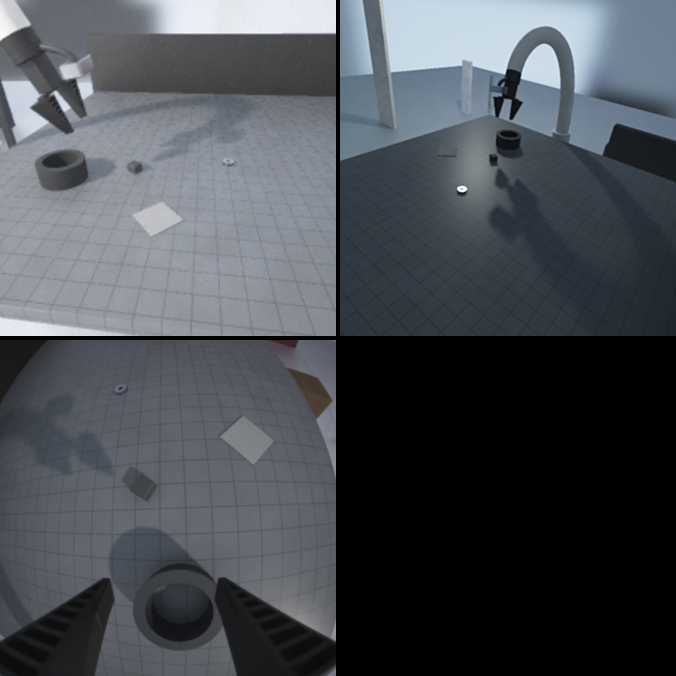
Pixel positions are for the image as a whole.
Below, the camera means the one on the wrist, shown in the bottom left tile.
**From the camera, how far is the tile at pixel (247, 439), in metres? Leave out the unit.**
0.235

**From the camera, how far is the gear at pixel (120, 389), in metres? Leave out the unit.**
0.279

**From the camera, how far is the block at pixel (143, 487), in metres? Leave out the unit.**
0.220

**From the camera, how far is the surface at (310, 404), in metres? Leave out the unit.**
0.853

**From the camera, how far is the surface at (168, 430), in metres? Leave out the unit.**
0.256

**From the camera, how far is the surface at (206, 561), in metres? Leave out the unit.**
0.215

